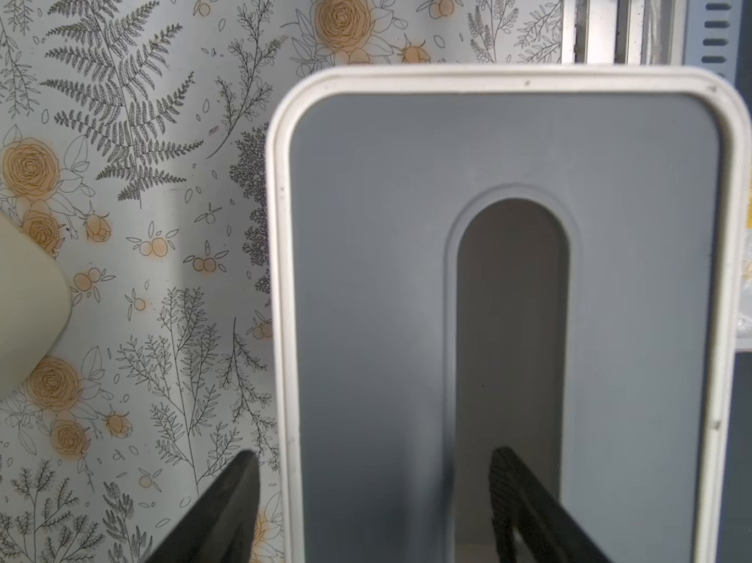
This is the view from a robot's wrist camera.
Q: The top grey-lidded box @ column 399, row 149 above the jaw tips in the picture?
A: yes
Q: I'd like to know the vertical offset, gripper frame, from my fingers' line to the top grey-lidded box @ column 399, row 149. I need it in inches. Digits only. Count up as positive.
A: 2.7
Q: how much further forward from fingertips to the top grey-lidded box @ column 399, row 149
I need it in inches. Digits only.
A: 1.2
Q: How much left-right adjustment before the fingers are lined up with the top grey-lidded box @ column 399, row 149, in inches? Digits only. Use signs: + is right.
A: 0.3
